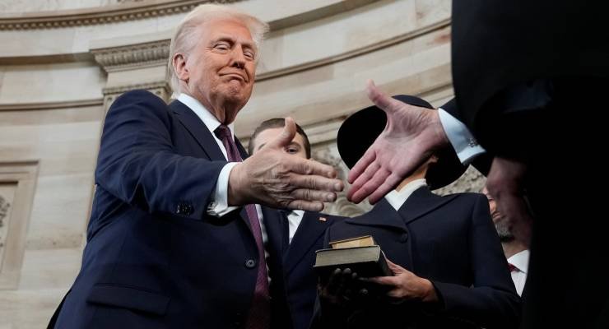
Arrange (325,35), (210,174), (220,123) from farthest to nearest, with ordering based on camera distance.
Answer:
(325,35), (220,123), (210,174)

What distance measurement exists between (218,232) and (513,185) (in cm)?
109

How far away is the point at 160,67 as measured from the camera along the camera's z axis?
5582mm

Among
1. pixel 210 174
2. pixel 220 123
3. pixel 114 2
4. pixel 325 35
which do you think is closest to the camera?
pixel 210 174

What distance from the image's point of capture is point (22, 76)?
233 inches

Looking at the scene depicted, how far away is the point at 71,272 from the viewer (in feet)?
16.8

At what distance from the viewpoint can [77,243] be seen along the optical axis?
206 inches

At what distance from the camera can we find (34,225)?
17.5 feet

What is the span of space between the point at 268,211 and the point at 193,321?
541mm

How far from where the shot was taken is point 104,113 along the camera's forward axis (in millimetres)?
5512

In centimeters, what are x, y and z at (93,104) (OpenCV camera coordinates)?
(-167, -47, 570)

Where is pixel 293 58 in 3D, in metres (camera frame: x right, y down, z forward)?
(-0.08, -0.78, 5.33)

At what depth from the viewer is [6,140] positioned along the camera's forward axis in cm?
564

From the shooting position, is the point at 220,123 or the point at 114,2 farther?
the point at 114,2

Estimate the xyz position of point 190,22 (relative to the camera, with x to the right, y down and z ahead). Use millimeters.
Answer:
(-383, -477, 2420)

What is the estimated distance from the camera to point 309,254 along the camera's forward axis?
2.42m

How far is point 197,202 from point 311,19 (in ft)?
13.1

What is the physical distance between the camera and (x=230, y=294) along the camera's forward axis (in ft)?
6.01

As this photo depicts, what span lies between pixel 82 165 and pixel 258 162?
4344 mm

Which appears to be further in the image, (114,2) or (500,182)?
(114,2)

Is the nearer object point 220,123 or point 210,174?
point 210,174

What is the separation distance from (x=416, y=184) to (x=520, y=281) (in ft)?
2.41

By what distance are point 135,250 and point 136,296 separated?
12 cm
